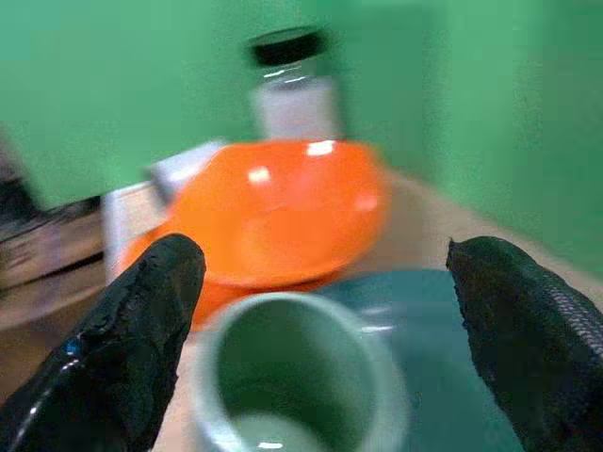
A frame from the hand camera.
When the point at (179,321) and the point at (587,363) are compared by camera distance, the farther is the point at (179,321).
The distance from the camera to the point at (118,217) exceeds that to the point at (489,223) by 19.0 centimeters.
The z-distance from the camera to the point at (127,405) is 6.4 centimeters.
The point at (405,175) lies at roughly 38.7 centimeters from the camera.
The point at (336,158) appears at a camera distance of 34.9 centimeters.
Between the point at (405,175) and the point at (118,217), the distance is 36.4 centimeters.
